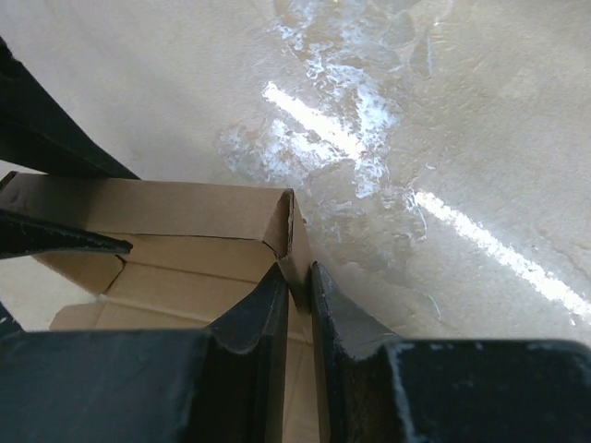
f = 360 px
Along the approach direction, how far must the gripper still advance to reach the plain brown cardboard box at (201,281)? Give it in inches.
About 1.0 in, forward only.
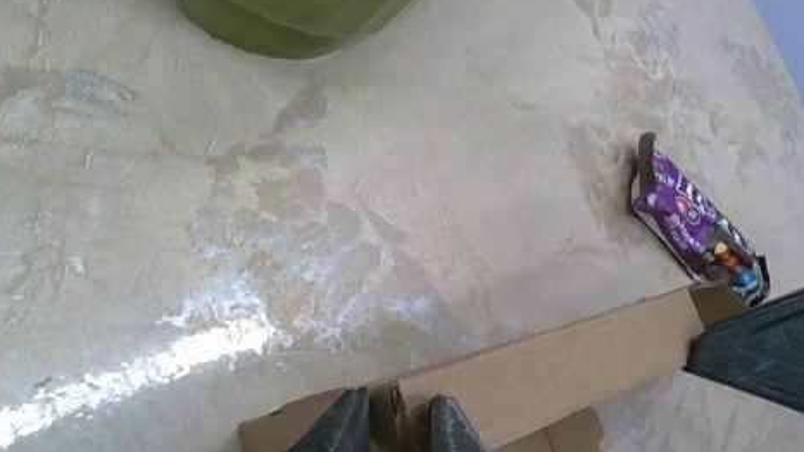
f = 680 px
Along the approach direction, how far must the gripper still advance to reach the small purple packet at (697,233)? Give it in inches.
About 7.7 in, forward only.
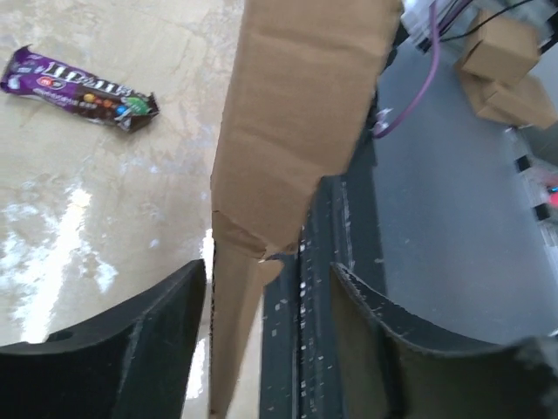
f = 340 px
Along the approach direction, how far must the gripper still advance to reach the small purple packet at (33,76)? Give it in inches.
About 8.1 in, forward only.
